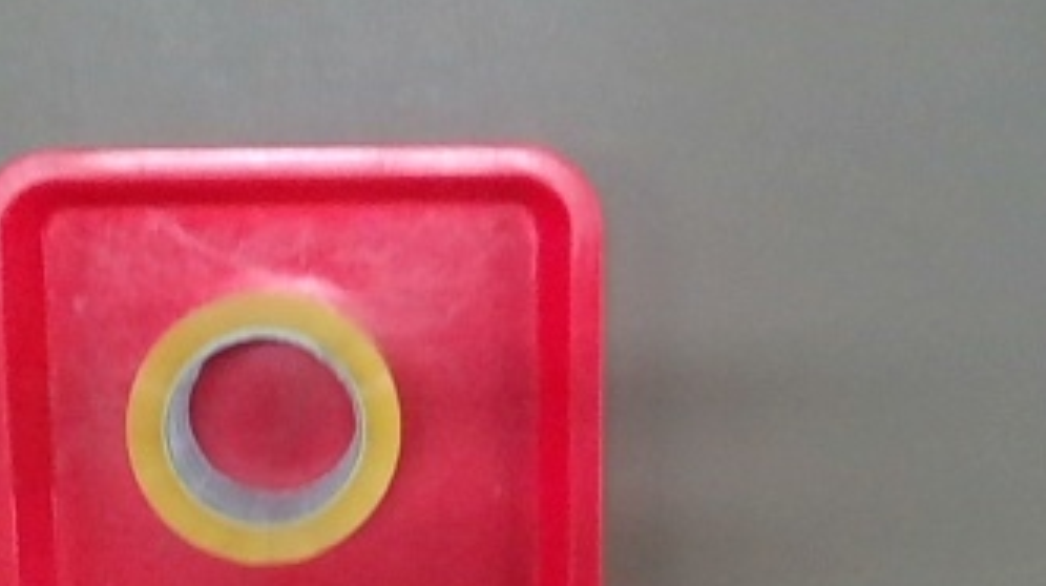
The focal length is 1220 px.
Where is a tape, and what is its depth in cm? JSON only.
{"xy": [234, 521], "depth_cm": 49.9}
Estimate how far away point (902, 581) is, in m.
0.561
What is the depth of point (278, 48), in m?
0.530
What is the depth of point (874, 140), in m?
0.540
